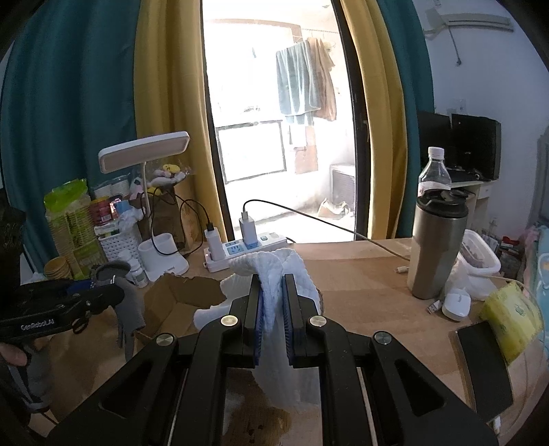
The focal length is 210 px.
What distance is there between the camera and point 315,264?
0.422m

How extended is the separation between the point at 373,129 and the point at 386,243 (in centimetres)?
57.7

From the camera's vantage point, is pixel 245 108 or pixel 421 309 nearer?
pixel 421 309

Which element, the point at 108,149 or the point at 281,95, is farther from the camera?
the point at 281,95

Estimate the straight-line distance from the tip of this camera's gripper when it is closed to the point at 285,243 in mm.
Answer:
355

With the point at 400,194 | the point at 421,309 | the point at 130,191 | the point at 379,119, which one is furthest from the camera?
the point at 400,194

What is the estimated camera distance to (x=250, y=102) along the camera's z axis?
1.652m

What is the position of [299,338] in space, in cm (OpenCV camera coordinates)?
(1.1, 4.4, 7.2)

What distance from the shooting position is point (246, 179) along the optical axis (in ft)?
6.805

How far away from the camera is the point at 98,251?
0.390 metres

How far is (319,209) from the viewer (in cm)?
207.0

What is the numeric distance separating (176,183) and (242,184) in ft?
5.298

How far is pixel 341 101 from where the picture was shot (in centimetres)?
133.1

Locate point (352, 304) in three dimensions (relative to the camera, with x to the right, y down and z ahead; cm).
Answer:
(13.0, 12.8, 30.4)

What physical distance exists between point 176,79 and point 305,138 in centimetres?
138.4

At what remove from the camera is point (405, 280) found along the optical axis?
12.64 inches

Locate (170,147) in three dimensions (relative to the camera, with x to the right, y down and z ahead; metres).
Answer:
(-0.164, -0.126, 0.302)

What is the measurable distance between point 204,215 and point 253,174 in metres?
1.519

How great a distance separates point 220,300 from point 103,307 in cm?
19.5

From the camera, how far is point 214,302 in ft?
1.039

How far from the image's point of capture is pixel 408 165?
2.696 ft

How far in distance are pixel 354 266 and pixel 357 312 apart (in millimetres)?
121

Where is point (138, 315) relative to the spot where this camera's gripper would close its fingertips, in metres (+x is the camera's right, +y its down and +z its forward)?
(-0.124, 0.048, 0.026)

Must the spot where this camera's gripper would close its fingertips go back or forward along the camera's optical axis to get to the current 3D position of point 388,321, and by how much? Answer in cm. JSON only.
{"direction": "forward", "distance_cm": 12.4}

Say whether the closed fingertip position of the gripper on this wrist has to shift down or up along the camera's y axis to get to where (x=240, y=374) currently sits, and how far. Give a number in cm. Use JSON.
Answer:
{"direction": "down", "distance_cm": 15.3}

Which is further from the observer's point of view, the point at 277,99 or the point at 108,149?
the point at 277,99

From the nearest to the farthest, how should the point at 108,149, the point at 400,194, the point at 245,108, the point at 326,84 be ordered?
the point at 108,149
the point at 400,194
the point at 326,84
the point at 245,108
